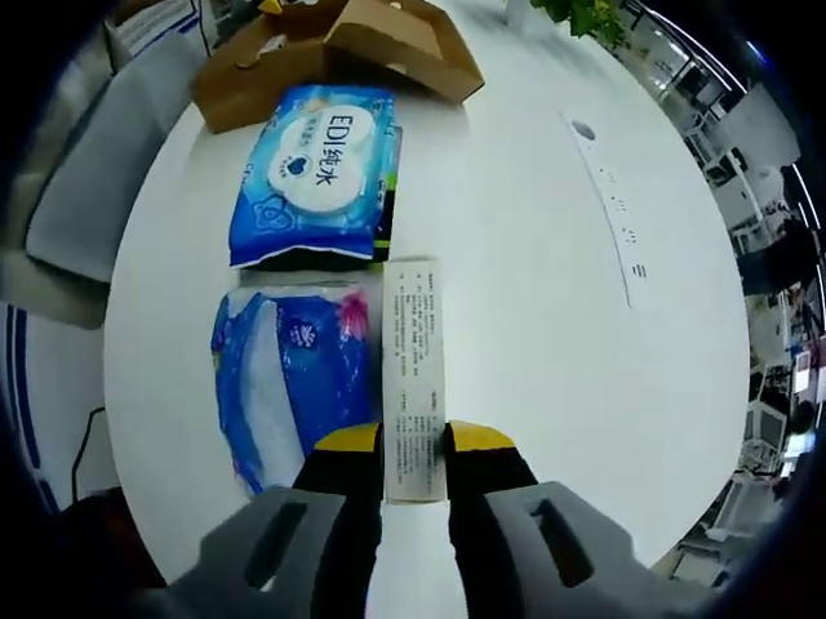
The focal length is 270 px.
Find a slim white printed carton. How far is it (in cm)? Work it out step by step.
Pixel: (414, 366)
Edges: (383, 381), (445, 379)
Size in the image = √((445 - 383)² + (381 - 379)²) = 62 px
True size ≈ 2.8 cm
Depth = focal length × true size / size in the image = 270 × 2.8 / 62 = 12.2 cm
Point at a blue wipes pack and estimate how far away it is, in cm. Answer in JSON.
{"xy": [316, 167], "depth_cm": 16.5}
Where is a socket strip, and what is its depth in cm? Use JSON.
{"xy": [607, 194], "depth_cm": 24.1}
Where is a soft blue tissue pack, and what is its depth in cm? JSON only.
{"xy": [294, 374], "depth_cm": 11.4}
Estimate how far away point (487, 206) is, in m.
0.21
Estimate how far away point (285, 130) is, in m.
0.17
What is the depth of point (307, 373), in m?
0.12
